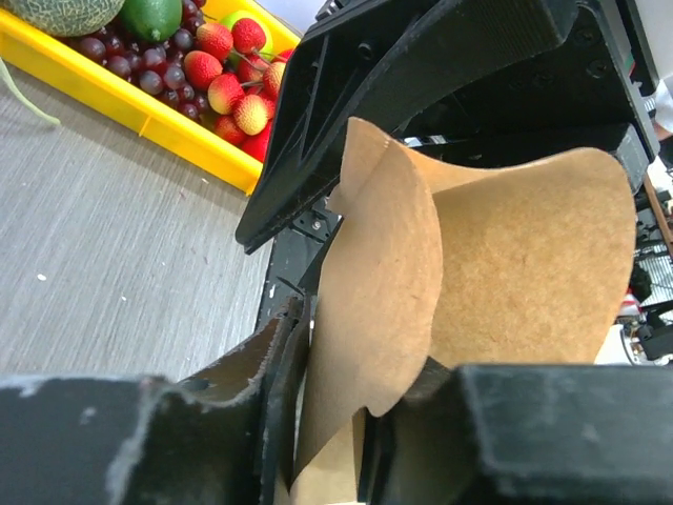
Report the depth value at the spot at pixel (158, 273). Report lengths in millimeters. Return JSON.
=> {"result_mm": 383}
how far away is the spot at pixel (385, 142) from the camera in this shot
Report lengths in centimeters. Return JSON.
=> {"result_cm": 8.4}
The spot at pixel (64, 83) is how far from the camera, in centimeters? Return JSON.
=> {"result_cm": 37.0}
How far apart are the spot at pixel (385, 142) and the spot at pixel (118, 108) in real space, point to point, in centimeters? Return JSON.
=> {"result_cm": 39.0}
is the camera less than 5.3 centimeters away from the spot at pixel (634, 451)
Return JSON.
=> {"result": true}
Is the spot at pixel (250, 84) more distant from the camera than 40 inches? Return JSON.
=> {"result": false}
